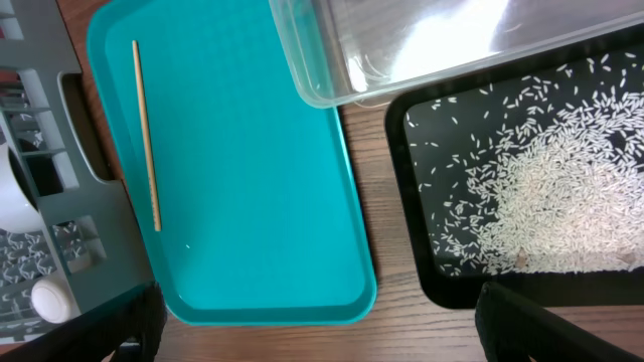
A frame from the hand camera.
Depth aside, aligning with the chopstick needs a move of 0.23 m to the left and 0.06 m up.
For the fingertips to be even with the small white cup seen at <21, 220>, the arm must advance 0.24 m.
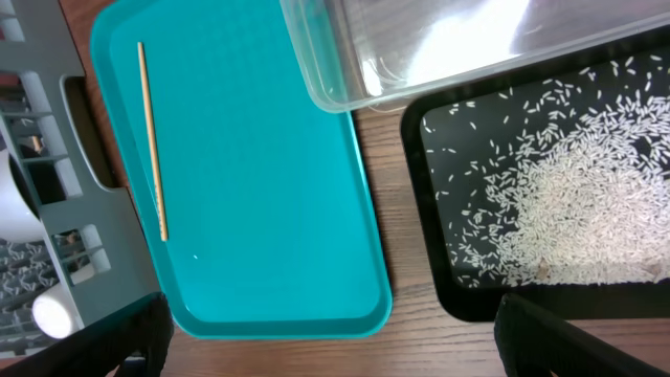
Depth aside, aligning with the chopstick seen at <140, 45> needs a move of 0.23 m to the left and 0.06 m up.
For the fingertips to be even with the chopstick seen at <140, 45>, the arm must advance 0.35 m.
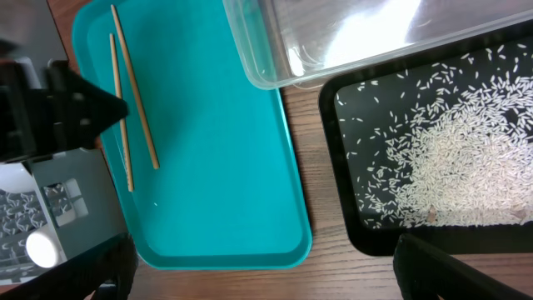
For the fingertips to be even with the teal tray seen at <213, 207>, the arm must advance 0.24 m.
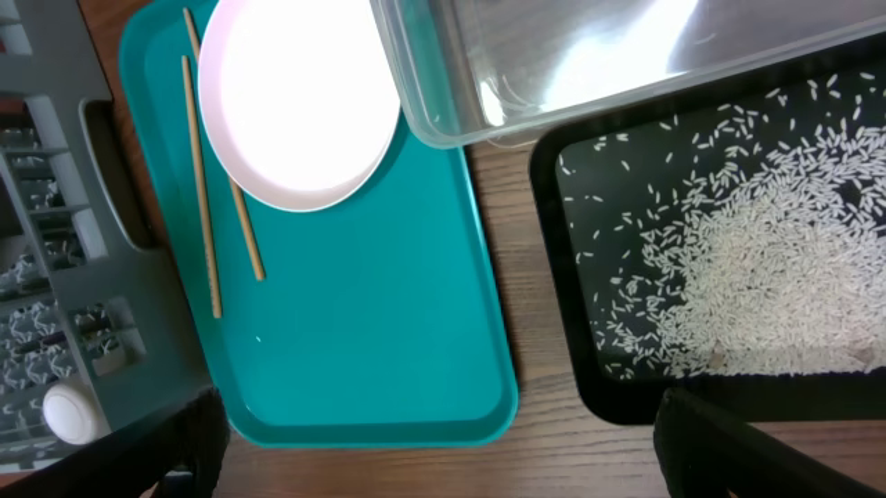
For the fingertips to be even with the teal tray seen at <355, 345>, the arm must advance 0.24 m.
